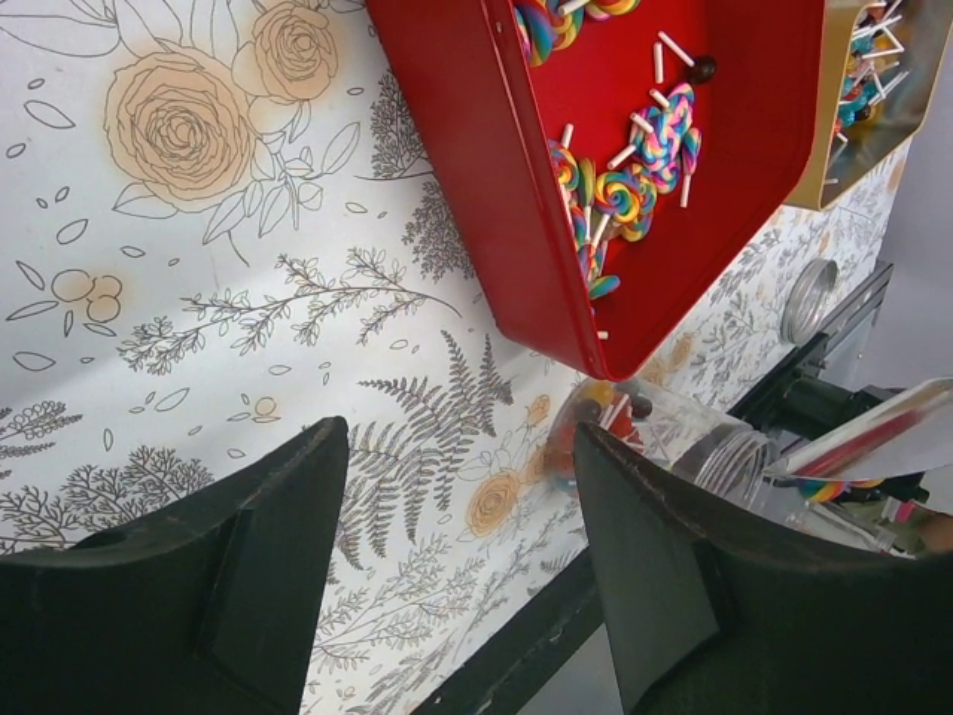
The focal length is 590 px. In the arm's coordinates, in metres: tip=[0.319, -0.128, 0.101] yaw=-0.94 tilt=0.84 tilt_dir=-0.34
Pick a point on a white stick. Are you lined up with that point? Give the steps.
White stick: pixel (673, 45)
Where the gripper would land if it went straight down: (299, 338)
Error right in the picture ≈ 0.203 m
Error up in the picture ≈ 0.100 m
Picture right, in the arm's axes = (cos(yaw), sin(yaw)) = (cos(-0.94), sin(-0.94)) = (0.590, -0.808)
Picture up, in the arm's axes = (-sin(yaw), cos(yaw)) = (0.808, 0.590)
Move = error right × picture right + error up × picture up = 0.203 × (0.590, -0.808) + 0.100 × (0.808, 0.590) = (0.201, -0.105) m
Goal = tip + move = (0.319, -0.128) + (0.201, -0.105) = (0.520, -0.233) m
Distance to move = √(0.201² + (-0.105)²) = 0.227 m
Lined up (within 0.02 m)? 0.227 ≥ 0.02, so no
